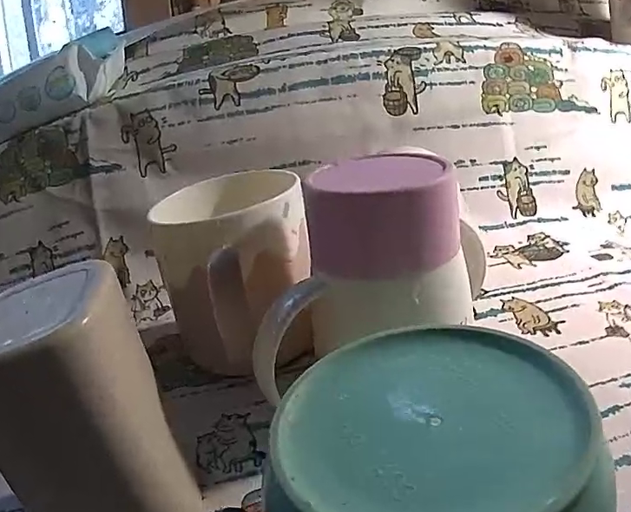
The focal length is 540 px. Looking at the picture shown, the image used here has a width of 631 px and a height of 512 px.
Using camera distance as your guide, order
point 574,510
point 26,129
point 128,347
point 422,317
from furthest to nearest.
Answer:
point 26,129 → point 422,317 → point 128,347 → point 574,510

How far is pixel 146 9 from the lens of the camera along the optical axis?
49.7 cm

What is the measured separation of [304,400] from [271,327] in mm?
102

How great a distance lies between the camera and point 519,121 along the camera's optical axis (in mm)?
411

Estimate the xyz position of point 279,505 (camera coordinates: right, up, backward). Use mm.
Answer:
(-8, -47, -95)

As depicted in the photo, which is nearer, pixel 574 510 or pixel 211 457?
pixel 574 510

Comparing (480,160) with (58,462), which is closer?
(58,462)

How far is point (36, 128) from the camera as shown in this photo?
0.380 meters

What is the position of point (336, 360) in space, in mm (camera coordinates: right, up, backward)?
(5, -25, -126)

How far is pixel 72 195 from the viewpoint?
393 mm

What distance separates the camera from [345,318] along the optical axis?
216 millimetres

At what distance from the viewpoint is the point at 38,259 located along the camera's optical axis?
0.396 metres

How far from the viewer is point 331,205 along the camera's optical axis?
20.3cm

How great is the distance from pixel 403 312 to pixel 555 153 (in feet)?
0.952

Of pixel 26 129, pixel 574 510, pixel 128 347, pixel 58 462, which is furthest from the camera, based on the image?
pixel 26 129

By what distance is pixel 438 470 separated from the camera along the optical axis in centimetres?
9.0

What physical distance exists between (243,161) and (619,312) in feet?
0.927

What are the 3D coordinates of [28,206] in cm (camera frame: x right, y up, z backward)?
(-23.4, 5.1, -38.9)

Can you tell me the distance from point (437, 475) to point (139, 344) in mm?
139

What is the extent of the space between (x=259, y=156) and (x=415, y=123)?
0.120 meters

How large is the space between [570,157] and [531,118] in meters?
0.050

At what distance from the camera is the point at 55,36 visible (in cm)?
150.2

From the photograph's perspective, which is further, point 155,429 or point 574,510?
point 155,429
